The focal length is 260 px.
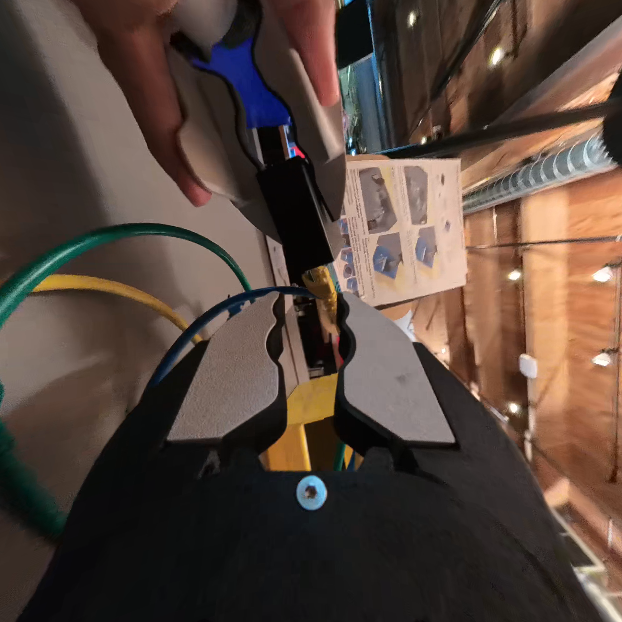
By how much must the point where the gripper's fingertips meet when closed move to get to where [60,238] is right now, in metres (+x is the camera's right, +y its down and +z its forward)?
(-0.112, -0.024, -0.028)

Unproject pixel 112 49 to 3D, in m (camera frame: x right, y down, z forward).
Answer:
(-0.066, -0.087, 0.087)

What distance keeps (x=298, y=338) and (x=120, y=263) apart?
0.568 m

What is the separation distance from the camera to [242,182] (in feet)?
0.453

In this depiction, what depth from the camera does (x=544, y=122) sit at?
0.797m

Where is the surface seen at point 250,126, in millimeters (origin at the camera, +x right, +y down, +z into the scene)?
(-92, -282, 398)

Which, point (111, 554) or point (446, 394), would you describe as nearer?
point (111, 554)

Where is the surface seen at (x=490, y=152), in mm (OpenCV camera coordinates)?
(2110, -1862, 3071)

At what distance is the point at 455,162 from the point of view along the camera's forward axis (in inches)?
25.16

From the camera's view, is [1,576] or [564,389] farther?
[564,389]

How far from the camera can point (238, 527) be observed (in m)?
0.045

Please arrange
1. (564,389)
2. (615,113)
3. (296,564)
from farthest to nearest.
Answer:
(564,389) → (615,113) → (296,564)

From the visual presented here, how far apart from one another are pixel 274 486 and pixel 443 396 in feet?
0.168

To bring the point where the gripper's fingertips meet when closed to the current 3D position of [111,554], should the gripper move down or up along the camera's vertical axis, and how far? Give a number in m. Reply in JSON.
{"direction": "down", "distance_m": 0.048}

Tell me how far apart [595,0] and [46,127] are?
13.890 feet

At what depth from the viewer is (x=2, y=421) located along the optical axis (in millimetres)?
86

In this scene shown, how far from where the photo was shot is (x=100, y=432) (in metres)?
0.118

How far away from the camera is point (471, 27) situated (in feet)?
11.785

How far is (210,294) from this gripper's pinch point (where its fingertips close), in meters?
0.141

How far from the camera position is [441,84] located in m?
4.044

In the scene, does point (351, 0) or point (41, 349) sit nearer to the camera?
point (41, 349)

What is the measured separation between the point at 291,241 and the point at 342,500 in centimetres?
11.7

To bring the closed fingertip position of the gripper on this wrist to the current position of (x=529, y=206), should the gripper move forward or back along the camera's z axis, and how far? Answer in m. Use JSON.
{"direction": "forward", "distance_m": 2.740}

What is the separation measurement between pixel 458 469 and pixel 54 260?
137mm

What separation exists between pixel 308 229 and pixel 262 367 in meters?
0.081

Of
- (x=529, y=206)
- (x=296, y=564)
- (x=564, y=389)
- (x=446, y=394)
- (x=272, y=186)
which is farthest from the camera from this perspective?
(x=564, y=389)

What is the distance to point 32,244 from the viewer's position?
0.105 metres
